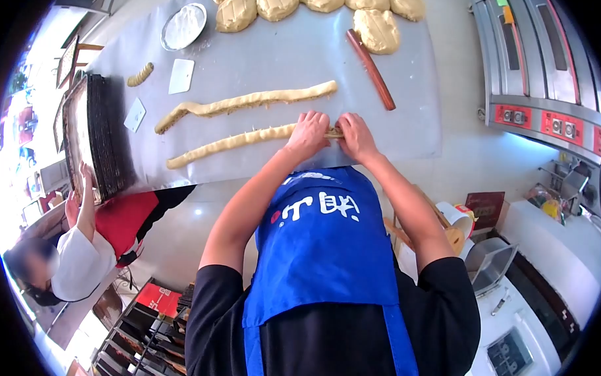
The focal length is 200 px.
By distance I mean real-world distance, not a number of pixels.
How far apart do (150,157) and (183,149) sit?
0.171m

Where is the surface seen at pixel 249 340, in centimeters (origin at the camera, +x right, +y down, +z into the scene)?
(-6.3, 18.4, 18.8)

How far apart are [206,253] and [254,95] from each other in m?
0.435

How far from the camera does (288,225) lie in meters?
0.386

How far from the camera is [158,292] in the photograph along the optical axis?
5.550 ft

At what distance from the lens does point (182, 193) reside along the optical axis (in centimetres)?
110.8

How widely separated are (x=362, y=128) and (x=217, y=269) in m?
0.466

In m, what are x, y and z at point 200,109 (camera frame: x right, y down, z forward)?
(-0.312, -0.242, 0.545)

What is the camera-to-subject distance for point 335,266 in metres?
0.252

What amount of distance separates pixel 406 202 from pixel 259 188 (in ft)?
1.083

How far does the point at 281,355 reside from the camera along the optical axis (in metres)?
0.164

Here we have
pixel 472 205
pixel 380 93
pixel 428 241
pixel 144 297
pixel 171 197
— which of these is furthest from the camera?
pixel 144 297

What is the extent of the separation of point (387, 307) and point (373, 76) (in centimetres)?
57.0

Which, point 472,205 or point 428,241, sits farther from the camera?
point 472,205

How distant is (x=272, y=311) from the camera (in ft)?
0.679

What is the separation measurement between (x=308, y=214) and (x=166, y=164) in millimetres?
546

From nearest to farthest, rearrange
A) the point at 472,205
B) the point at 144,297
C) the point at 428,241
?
1. the point at 428,241
2. the point at 472,205
3. the point at 144,297

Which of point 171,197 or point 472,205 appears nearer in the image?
point 171,197

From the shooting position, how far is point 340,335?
17.5cm

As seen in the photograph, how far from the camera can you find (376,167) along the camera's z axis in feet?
1.579

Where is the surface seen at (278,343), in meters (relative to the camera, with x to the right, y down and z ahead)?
(-0.026, 0.174, 0.179)

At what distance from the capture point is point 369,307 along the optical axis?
0.202 meters
